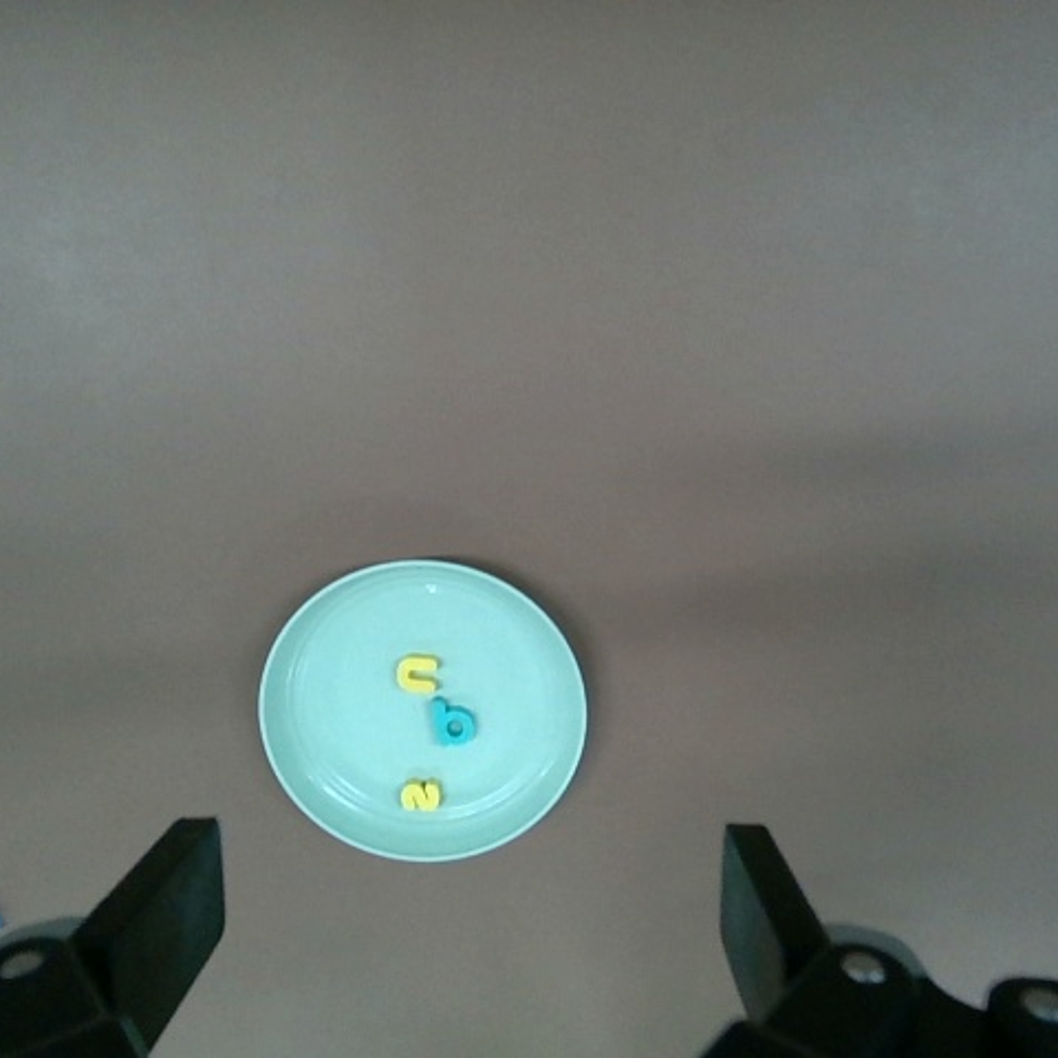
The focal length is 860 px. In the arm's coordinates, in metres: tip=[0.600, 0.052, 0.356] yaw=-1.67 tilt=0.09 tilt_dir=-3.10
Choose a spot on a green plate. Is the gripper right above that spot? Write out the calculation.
Green plate: at (303, 710)
Where the gripper would land: (505, 509)
Error right in the picture ≈ -0.129 m
Error up in the picture ≈ -0.124 m
Picture right, in the arm's axes = (cos(yaw), sin(yaw)) = (cos(-1.67), sin(-1.67)) = (-0.099, -0.995)
Picture up, in the arm's axes = (-sin(yaw), cos(yaw)) = (0.995, -0.099)
Move = error right × picture right + error up × picture up = -0.129 × (-0.099, -0.995) + (-0.124) × (0.995, -0.099) = (-0.111, 0.141) m
New position = tip + move = (0.600, 0.052) + (-0.111, 0.141) = (0.489, 0.193) m
Length of the move = √((-0.111)² + 0.141²) = 0.179 m
Lined up (within 0.02 m)? 0.179 ≥ 0.02, so no
